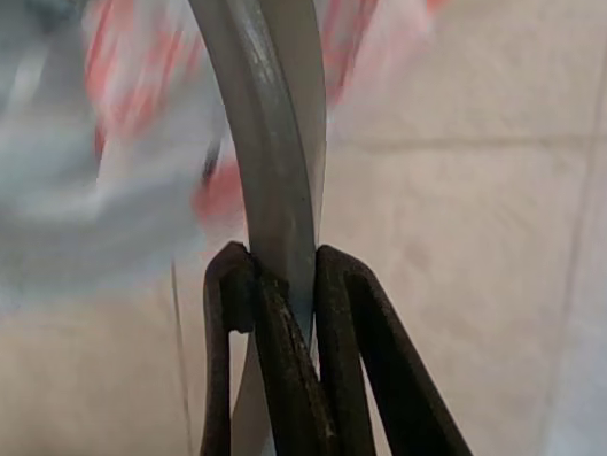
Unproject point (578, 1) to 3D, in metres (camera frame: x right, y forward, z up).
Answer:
(0.174, 0.501, 0.143)

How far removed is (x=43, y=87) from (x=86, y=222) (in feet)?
0.190

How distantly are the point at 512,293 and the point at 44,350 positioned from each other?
376mm

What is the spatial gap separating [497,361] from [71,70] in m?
0.437

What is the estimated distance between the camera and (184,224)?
0.865ft

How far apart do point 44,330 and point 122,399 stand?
8.8 cm

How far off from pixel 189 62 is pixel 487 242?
357mm

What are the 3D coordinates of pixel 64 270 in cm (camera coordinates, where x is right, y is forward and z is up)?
(-8.8, 26.6, -1.6)

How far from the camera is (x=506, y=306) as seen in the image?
0.584 metres

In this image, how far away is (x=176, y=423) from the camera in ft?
2.027

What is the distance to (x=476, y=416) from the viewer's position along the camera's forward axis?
0.622 metres

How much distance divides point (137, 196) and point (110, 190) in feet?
0.035

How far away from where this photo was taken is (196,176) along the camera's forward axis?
0.260 metres

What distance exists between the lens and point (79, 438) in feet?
2.035

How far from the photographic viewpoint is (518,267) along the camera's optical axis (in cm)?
57.1

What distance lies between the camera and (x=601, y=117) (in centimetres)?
53.0

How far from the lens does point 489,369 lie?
60.6cm

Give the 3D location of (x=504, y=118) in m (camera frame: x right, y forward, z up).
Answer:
(0.137, 0.530, 0.074)
